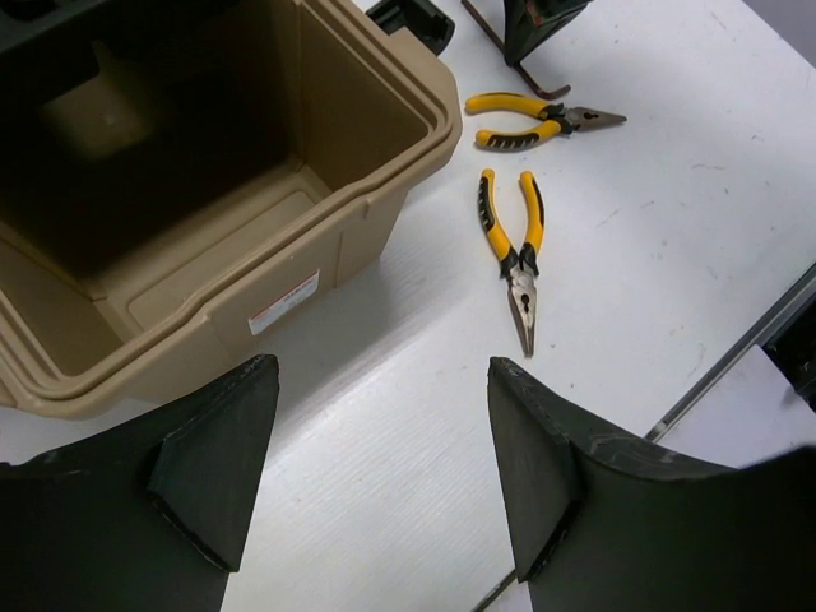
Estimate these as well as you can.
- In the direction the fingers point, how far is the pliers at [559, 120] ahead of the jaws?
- 355 millimeters
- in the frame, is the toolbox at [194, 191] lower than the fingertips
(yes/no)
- No
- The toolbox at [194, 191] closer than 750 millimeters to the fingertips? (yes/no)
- Yes
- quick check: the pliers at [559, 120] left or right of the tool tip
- Right
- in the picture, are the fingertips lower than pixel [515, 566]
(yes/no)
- No
